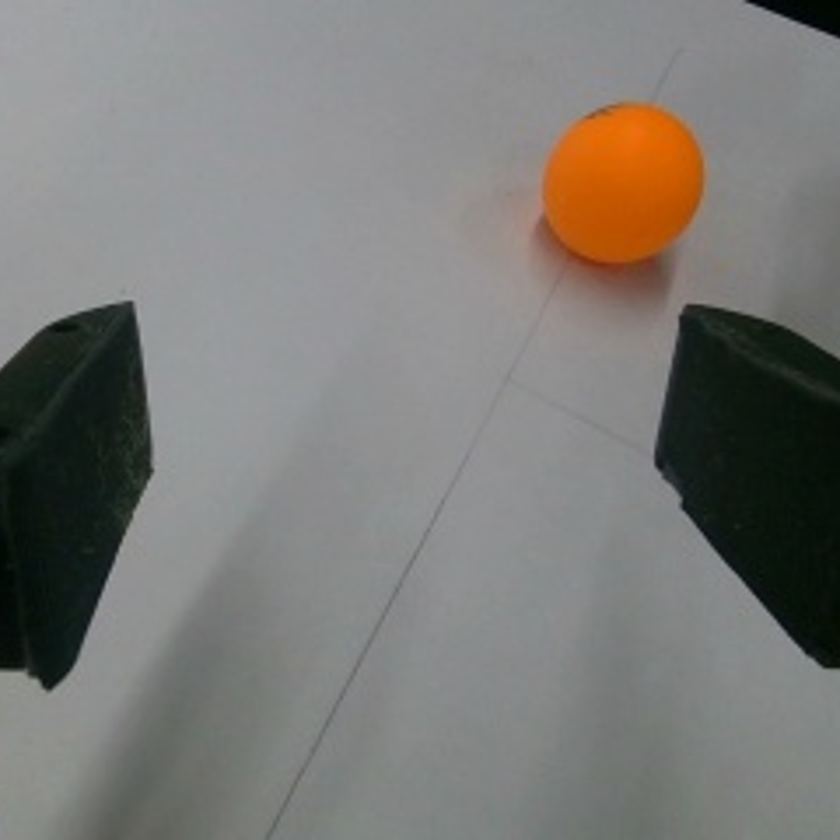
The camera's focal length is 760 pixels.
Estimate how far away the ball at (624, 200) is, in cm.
18.9
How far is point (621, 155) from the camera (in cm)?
18.4
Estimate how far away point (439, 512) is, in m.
0.16
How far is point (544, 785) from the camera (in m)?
0.13
